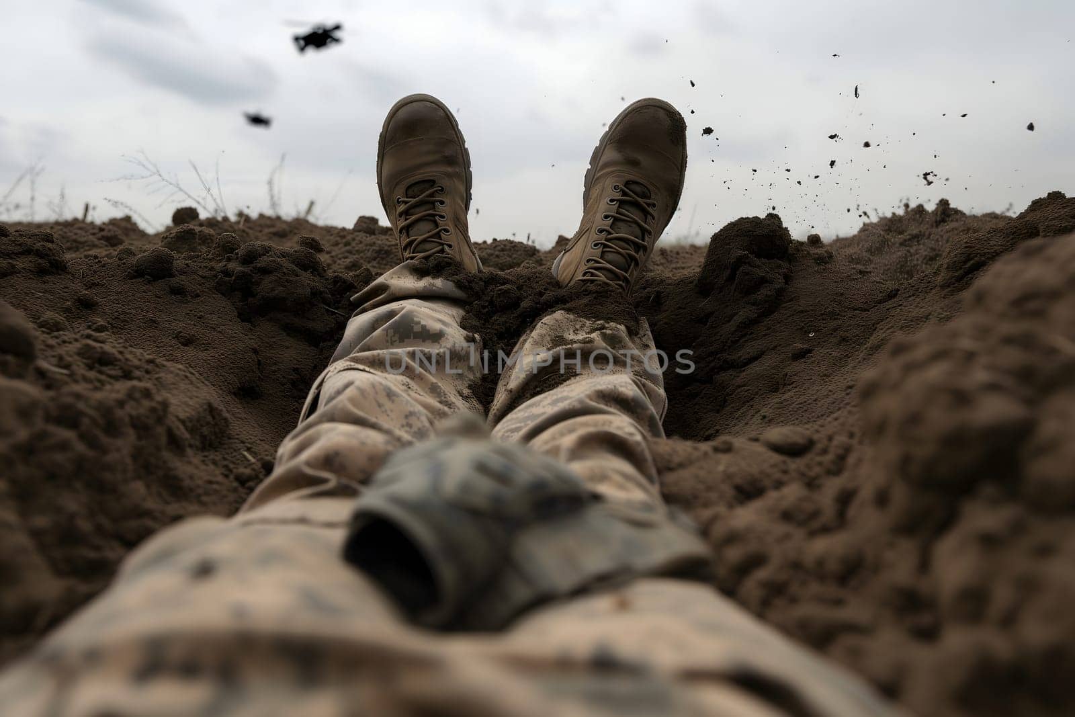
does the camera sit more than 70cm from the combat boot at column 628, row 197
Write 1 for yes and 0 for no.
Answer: 1
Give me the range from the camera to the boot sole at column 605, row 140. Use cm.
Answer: 117.4cm
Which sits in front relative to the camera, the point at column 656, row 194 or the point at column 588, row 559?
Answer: the point at column 588, row 559
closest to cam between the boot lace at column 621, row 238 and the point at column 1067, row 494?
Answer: the point at column 1067, row 494
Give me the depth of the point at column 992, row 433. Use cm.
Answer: 48.2cm
